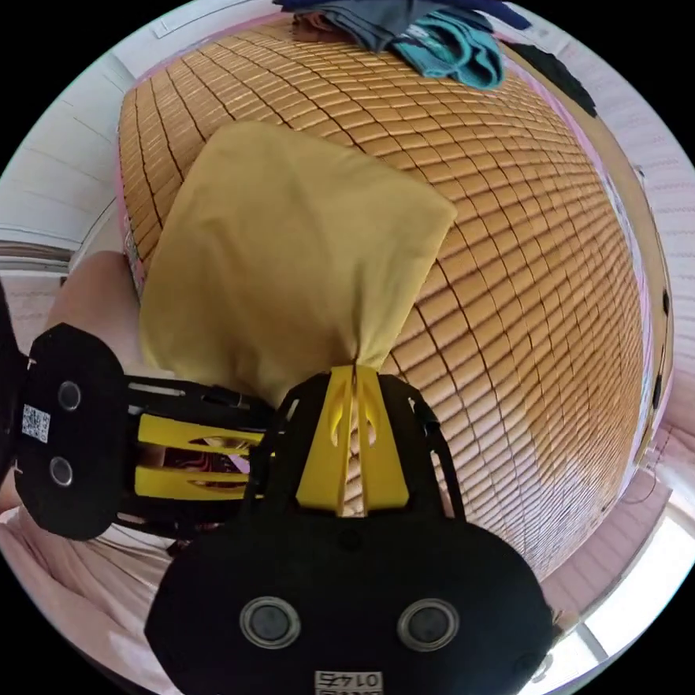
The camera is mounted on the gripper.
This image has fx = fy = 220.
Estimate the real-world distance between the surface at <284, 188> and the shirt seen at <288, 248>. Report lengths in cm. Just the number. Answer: 4.0
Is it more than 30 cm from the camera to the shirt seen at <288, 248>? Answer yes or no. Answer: no
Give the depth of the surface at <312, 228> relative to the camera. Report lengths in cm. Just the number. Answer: 11.7
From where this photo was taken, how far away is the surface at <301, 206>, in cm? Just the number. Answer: 11.4
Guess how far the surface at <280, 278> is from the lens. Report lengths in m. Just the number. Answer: 0.121
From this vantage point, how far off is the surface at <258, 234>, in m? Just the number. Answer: 0.116
